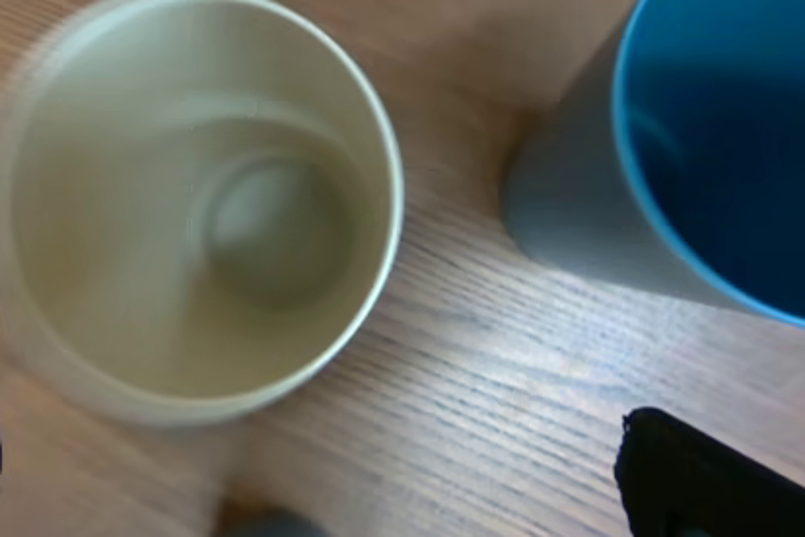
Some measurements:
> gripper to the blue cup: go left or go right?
right
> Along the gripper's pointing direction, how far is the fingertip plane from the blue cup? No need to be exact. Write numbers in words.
fourteen centimetres
